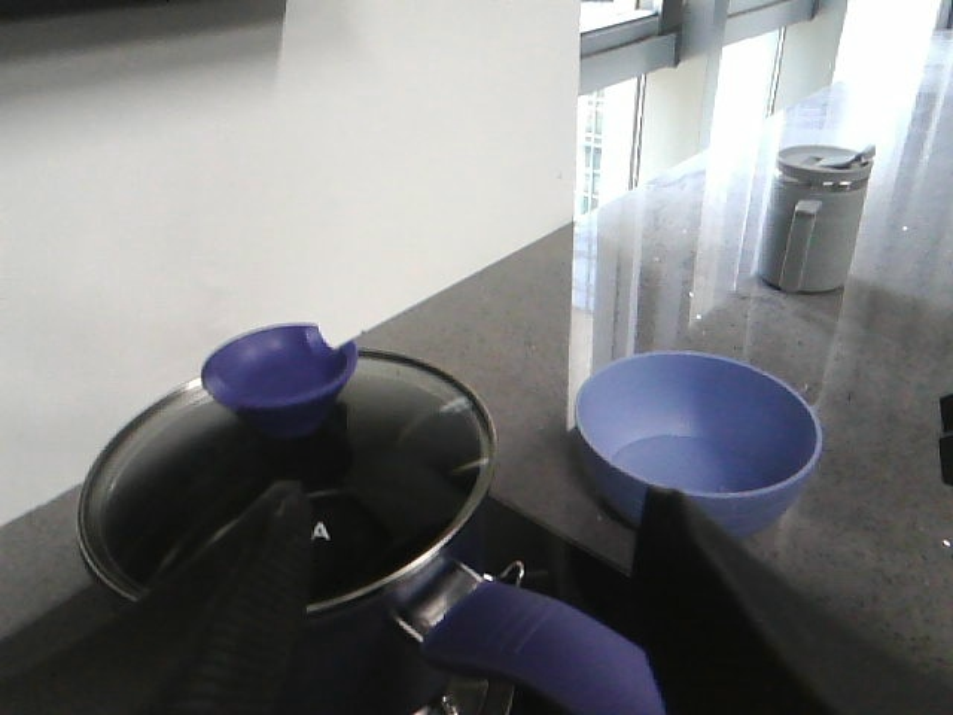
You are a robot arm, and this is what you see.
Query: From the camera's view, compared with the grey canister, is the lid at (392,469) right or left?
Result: left
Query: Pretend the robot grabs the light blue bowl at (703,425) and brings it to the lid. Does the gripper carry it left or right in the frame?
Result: left
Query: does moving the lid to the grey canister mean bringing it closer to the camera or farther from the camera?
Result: farther
